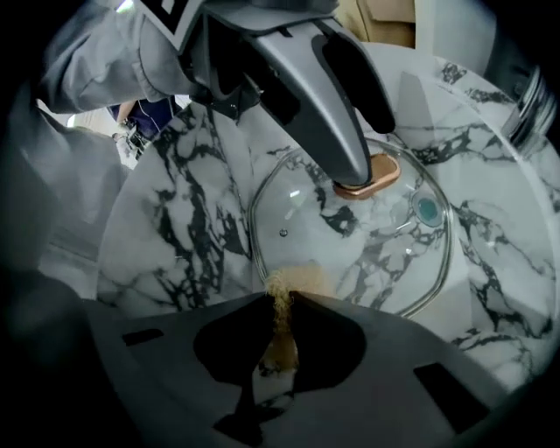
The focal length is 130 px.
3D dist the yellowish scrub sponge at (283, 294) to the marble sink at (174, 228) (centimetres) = 10.2
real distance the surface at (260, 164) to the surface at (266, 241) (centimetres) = 16.7
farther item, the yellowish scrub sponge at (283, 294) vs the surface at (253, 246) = surface at (253, 246)
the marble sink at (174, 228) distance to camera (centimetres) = 8.6
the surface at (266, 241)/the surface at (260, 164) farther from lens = surface at (260, 164)
